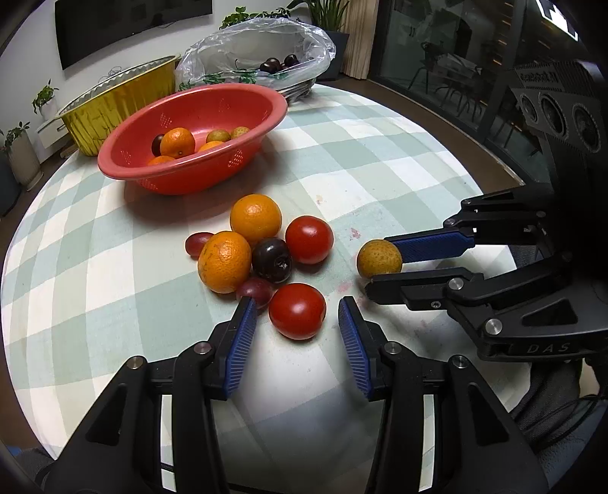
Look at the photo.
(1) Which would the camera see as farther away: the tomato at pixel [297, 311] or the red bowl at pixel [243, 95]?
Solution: The red bowl.
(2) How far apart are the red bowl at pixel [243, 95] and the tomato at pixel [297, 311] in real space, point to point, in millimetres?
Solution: ~254 millimetres.
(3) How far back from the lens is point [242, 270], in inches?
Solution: ~5.1 inches.
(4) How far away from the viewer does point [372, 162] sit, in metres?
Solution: ~0.242 metres.
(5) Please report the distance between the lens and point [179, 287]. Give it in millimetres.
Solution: ~146 millimetres.
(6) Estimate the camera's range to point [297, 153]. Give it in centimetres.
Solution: ~24.3 centimetres.
